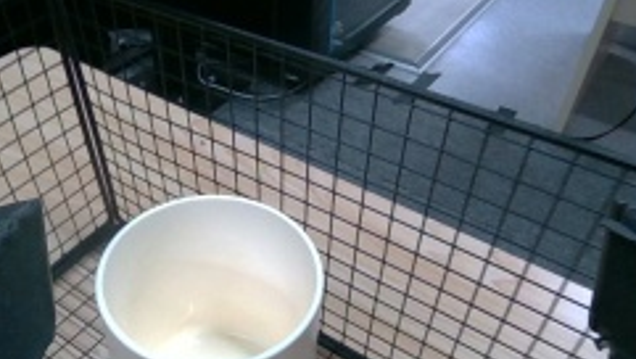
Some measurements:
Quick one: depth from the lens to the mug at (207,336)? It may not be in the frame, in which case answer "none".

270mm

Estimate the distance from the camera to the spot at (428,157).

1248mm

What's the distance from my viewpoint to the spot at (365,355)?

290mm

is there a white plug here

No

